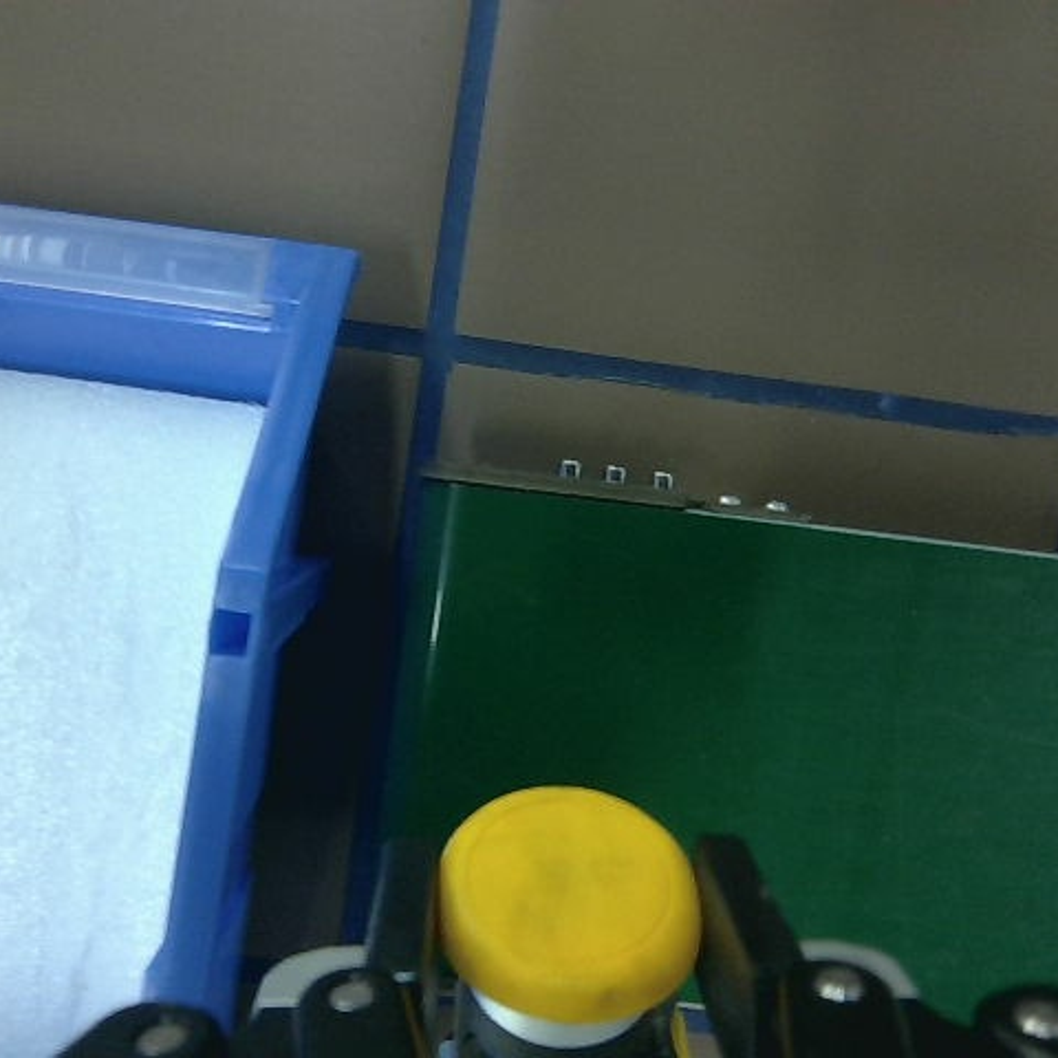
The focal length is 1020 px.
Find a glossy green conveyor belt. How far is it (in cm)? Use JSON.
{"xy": [933, 728], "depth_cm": 30.1}
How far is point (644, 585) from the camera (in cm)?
29.9
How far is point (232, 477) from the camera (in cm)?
33.0
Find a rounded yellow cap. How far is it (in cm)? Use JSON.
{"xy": [571, 920], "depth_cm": 13.4}
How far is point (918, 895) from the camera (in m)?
0.303
